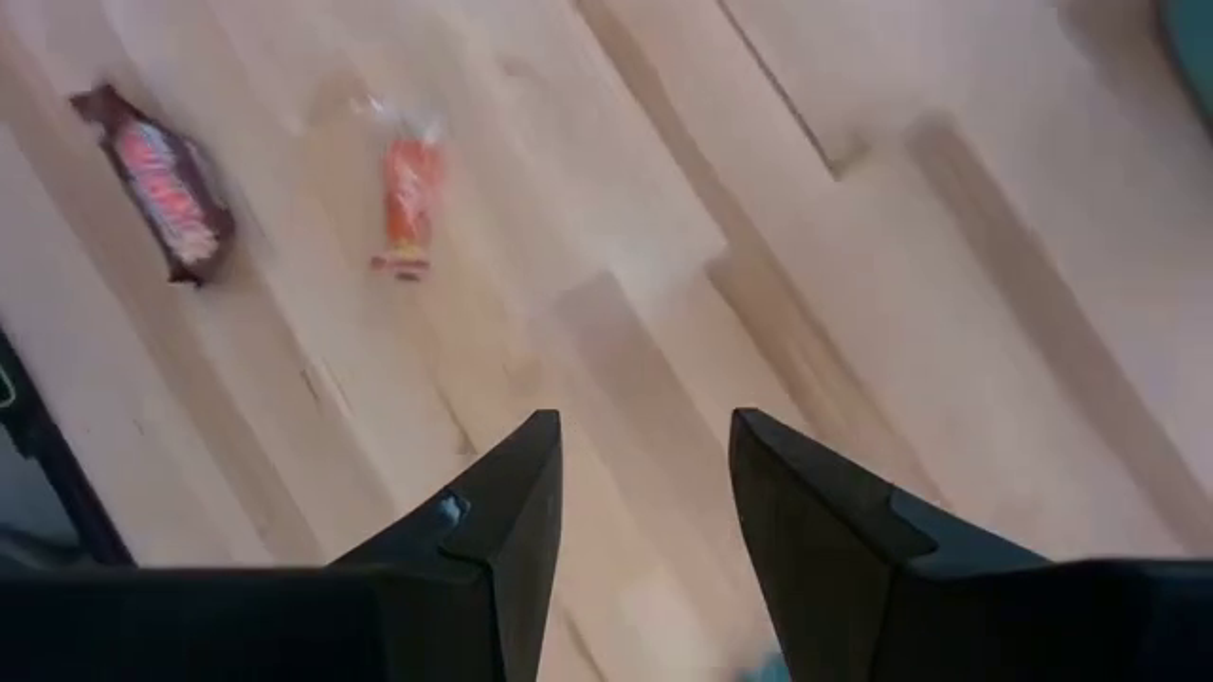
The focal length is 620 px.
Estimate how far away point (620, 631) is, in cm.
25.1
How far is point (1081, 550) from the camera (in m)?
0.214
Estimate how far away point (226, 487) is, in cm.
28.5
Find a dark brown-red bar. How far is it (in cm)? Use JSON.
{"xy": [162, 190], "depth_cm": 25.5}
